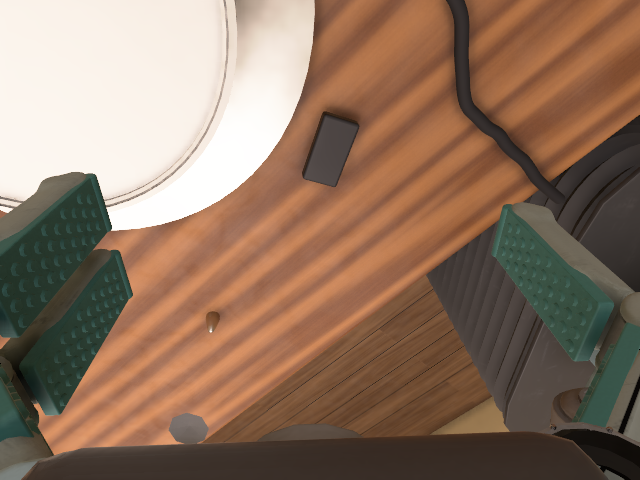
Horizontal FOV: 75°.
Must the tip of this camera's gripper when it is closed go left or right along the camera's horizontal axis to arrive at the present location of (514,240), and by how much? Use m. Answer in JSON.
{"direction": "right", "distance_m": 0.060}

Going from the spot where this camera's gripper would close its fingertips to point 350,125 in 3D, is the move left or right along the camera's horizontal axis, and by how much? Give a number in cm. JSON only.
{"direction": "right", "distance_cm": 3.1}

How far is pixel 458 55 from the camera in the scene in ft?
1.166

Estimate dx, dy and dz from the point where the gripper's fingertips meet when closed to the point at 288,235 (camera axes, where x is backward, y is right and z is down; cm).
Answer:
(-31.1, -3.0, -0.3)

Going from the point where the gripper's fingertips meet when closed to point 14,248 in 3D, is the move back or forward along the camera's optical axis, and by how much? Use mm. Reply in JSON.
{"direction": "back", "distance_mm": 45}

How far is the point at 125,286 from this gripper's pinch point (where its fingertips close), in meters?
0.063

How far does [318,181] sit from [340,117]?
2.46 inches

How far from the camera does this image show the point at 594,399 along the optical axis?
0.225 feet

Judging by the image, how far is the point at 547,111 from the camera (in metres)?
0.403

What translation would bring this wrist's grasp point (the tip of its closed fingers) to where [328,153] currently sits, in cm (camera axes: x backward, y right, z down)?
(-25.2, 1.1, -7.8)

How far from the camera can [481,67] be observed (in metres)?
0.373

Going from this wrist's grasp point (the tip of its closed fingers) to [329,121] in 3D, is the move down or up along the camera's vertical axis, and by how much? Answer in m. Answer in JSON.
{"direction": "up", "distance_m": 0.103}

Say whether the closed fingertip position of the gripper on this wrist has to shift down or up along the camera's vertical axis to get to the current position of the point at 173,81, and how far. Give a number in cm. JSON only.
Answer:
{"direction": "up", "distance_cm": 10.2}

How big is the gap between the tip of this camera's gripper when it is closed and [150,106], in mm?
205

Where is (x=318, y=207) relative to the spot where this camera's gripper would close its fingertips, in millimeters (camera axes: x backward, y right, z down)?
(-297, 2, -31)

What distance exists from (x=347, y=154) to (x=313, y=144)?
0.108 feet

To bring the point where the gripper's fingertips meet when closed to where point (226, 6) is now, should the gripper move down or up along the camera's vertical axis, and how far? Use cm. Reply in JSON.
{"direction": "up", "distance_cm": 13.9}

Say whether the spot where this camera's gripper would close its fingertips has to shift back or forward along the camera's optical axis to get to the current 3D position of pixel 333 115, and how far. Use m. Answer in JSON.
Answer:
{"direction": "forward", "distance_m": 0.238}

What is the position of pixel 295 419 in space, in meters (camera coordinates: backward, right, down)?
(-1.892, -0.111, 0.812)

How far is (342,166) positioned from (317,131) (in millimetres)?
41
